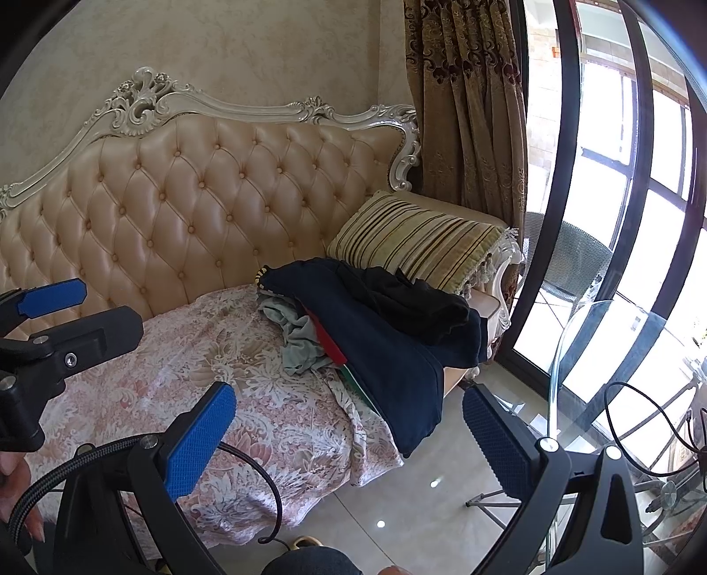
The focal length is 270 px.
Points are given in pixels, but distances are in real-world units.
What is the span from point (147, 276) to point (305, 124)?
2.468ft

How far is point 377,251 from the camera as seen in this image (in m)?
0.78

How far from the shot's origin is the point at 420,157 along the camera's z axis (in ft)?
3.23

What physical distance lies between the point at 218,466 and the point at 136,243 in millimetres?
690

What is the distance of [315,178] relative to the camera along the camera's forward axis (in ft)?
2.92

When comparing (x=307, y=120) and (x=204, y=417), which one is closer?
(x=204, y=417)

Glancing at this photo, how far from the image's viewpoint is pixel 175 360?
46.5cm

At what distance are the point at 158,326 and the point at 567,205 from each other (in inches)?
55.64

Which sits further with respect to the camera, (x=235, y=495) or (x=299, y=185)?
(x=299, y=185)

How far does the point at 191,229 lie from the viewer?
720 mm

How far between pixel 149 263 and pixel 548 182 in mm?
1436

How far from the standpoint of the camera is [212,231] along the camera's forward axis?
2.505 feet

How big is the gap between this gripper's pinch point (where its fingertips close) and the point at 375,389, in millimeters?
294

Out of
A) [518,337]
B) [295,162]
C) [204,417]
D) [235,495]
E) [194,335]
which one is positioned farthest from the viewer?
[518,337]

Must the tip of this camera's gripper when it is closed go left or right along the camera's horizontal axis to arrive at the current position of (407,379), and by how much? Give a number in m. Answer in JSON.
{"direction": "right", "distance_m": 0.089}

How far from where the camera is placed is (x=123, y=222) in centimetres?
57.0

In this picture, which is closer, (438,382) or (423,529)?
(438,382)

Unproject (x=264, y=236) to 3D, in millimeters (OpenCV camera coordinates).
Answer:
(-294, -231, 885)

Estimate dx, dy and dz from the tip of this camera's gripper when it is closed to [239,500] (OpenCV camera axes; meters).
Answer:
(-0.151, 0.227, 0.147)

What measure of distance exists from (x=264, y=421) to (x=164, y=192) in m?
0.70

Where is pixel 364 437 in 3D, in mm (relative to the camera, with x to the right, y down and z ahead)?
(21, 202, 382)

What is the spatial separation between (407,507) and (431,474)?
0.523ft

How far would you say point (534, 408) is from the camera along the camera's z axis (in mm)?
1038

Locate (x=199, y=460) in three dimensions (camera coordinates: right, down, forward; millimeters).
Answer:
(-50, 52, 70)

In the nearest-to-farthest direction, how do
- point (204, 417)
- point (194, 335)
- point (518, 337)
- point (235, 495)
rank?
point (204, 417) < point (235, 495) < point (194, 335) < point (518, 337)

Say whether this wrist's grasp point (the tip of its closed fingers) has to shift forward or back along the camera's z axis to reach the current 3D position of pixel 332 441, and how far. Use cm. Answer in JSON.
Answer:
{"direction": "forward", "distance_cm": 25.0}

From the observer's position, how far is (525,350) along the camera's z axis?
3.942 feet
